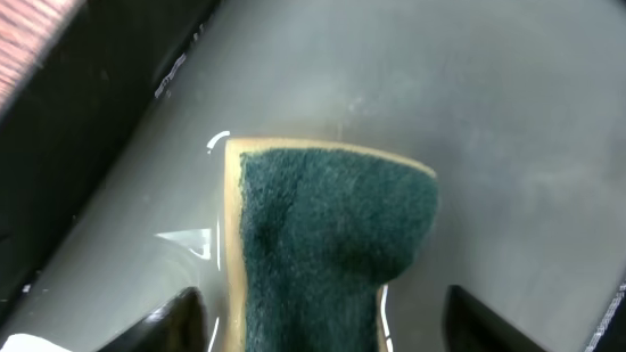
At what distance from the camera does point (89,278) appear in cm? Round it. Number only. 11
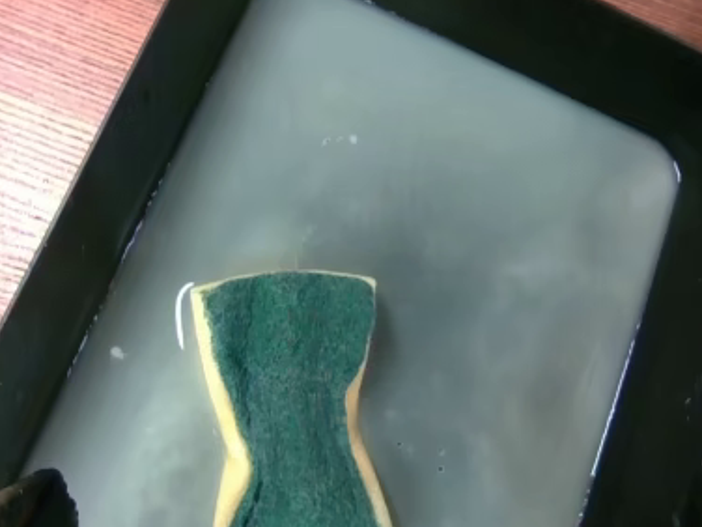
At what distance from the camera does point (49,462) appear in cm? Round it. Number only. 18
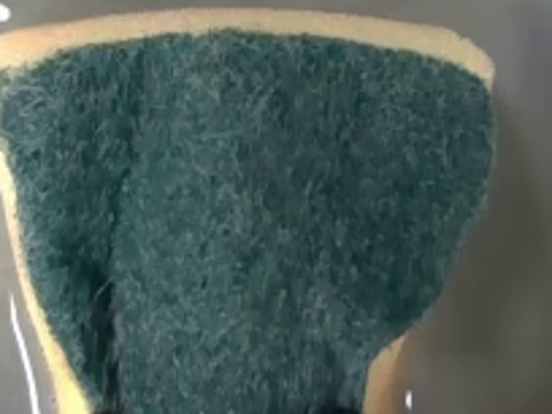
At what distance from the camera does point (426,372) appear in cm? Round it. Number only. 12
